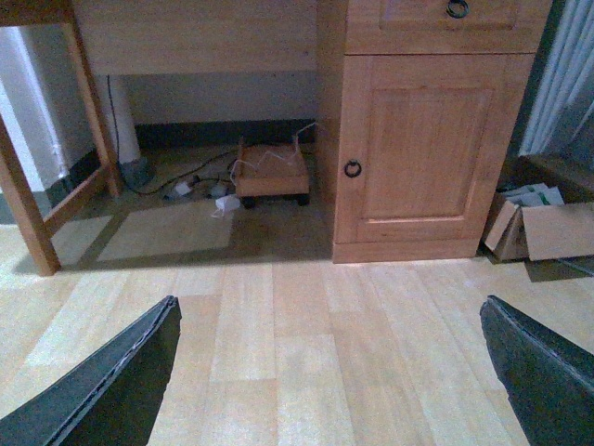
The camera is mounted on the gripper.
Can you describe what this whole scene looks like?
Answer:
This is a low view across a pale wood-look floor towards a piece of wooden furniture with a closed door and an open space beside it. Cables and a small wooden stand sit in the shadow near the wall, and an open box with crumpled material in it is on the right. Two dark gripper fingers reach in from the bottom corners.
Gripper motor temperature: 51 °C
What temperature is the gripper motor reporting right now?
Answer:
The gripper motor is reporting 51 °C.
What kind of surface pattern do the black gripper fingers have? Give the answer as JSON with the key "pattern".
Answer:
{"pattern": "a woven, carbon-fibre-like texture"}
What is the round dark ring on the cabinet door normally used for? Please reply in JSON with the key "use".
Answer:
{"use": "pulling the door open"}
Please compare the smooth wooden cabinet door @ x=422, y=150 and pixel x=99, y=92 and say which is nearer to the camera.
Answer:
The smooth wooden cabinet door @ x=422, y=150
